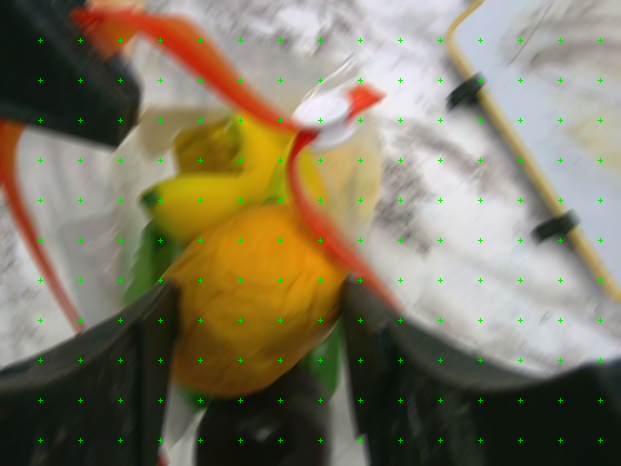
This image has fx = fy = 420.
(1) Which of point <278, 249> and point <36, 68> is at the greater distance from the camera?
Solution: Point <278, 249> is the more distant one.
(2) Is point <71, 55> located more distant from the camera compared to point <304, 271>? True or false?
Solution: false
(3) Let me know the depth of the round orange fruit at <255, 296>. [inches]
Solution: 4.9 inches from the camera.
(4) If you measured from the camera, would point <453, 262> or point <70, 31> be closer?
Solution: Going with point <70, 31>.
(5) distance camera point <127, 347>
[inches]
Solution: It's about 3.5 inches away.
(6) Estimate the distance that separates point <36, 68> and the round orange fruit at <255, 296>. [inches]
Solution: roughly 3.1 inches
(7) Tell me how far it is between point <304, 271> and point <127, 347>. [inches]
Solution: Around 2.3 inches, point to point.
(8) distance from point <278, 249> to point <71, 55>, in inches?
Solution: 3.0 inches or so.
